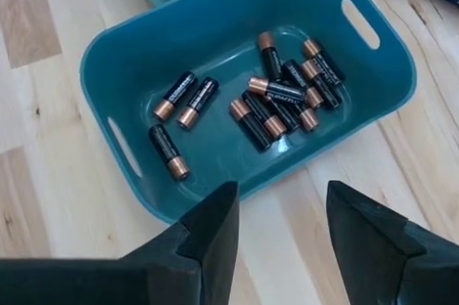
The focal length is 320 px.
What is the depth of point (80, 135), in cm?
27.2
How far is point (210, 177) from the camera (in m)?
0.264
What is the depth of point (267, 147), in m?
0.264
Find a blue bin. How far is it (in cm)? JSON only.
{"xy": [124, 66], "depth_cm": 24.3}
